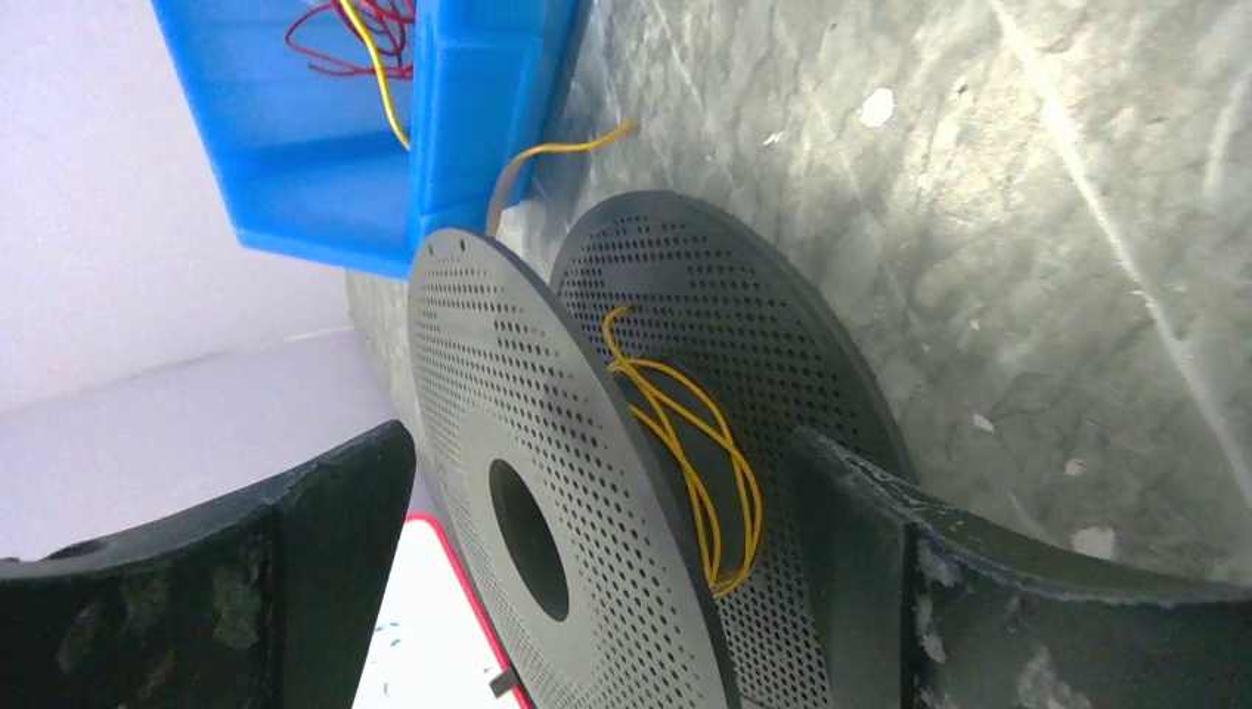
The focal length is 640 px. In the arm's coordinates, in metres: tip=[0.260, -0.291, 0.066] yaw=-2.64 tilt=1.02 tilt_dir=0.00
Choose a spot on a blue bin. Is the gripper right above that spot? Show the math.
Blue bin: at (337, 200)
Spot straight below the gripper: (598, 433)
Error right in the picture ≈ -0.170 m
Error up in the picture ≈ 0.025 m
Picture right, in the arm's axes = (cos(yaw), sin(yaw)) = (cos(-2.64), sin(-2.64)) = (-0.877, -0.481)
Picture up, in the arm's axes = (-sin(yaw), cos(yaw)) = (0.481, -0.877)
Move = error right * picture right + error up * picture up = -0.170 * (-0.877, -0.481) + 0.025 * (0.481, -0.877) = (0.161, 0.060) m
Goal = tip + move = (0.260, -0.291) + (0.161, 0.060) = (0.421, -0.231) m
Length of the move = sqrt(0.161^2 + 0.060^2) = 0.172 m
Lined up (within 0.02 m)? 0.172 >= 0.02, so no
